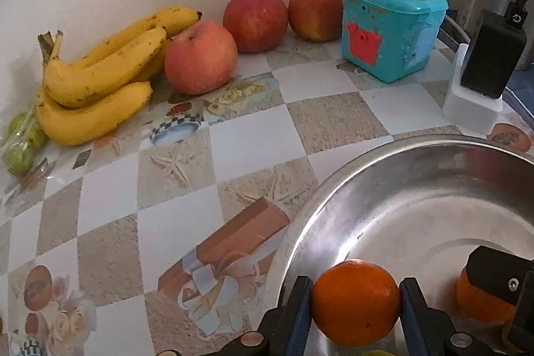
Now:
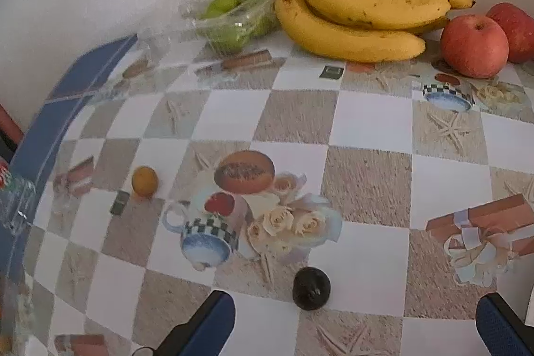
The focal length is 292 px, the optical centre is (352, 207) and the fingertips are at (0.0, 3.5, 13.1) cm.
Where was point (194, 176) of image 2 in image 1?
[15, 304]
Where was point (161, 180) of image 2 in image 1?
[1, 317]
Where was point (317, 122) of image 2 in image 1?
[69, 217]
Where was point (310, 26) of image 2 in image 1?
[58, 121]
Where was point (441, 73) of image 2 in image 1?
[175, 105]
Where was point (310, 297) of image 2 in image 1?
out of view
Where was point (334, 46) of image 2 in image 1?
[78, 132]
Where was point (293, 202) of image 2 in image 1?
[65, 304]
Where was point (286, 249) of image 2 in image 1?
[71, 349]
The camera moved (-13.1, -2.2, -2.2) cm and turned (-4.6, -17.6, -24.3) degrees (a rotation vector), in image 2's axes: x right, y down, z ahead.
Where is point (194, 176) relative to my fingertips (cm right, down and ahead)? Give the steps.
Match in image 1: (15, 304)
Lens distortion: too large to triangulate
Depth ~ 22.1 cm
Right of the camera ~ -13.4 cm
Down from the camera ~ -2.7 cm
Offset = (right, down, depth) - fingertips = (-13.4, -2.7, 22.1) - (0.0, 3.5, 13.1) = (-13.4, -6.2, 9.0) cm
Between the fingers? no
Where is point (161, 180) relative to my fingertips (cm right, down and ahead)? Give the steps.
Match in image 1: (1, 317)
Lens distortion: too large to triangulate
Depth ~ 22.0 cm
Right of the camera ~ -17.1 cm
Down from the camera ~ -2.4 cm
Offset = (right, down, depth) - fingertips = (-17.1, -2.4, 22.0) - (0.0, 3.5, 13.1) = (-17.1, -5.9, 8.9) cm
Between the fingers? no
